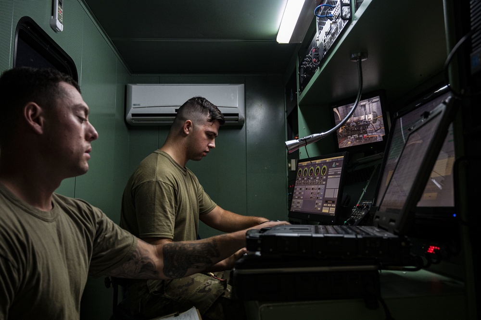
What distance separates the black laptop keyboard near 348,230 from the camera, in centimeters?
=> 94.5
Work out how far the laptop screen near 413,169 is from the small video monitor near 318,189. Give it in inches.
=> 31.3
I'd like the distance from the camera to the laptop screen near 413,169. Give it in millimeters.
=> 919
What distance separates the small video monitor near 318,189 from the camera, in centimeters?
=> 170.7
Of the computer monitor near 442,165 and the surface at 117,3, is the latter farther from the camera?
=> yes
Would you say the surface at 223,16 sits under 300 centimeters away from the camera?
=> yes
